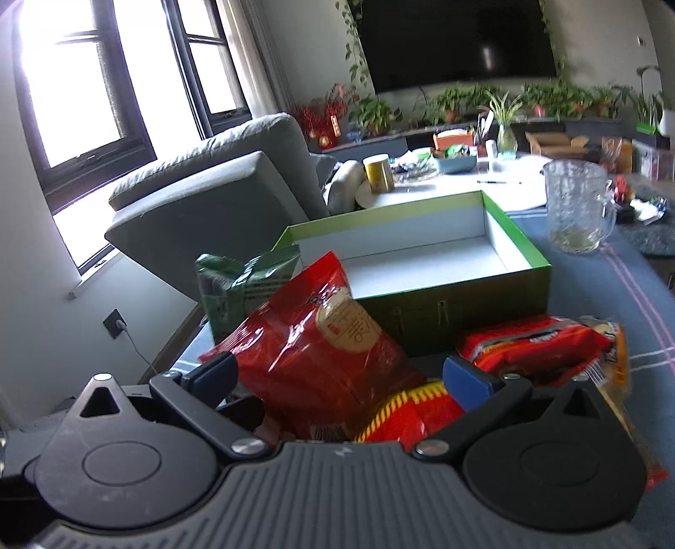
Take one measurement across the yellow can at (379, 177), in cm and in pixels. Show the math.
Physical span ≈ 12.6 cm
Opposite edges: (374, 155), (383, 193)
Span in the image = √((383 − 374)² + (193 − 155)²) = 39 px
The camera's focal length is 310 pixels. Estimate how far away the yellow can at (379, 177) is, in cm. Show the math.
Distance from the camera = focal length × physical span ÷ span in the image = 310 × 12.6 ÷ 39 = 100.2 cm
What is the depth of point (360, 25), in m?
1.820
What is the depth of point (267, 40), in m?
1.898
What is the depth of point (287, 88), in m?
2.183
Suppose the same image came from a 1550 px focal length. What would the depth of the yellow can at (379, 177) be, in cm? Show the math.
Distance from the camera = focal length × physical span ÷ span in the image = 1550 × 12.6 ÷ 39 = 500.8 cm
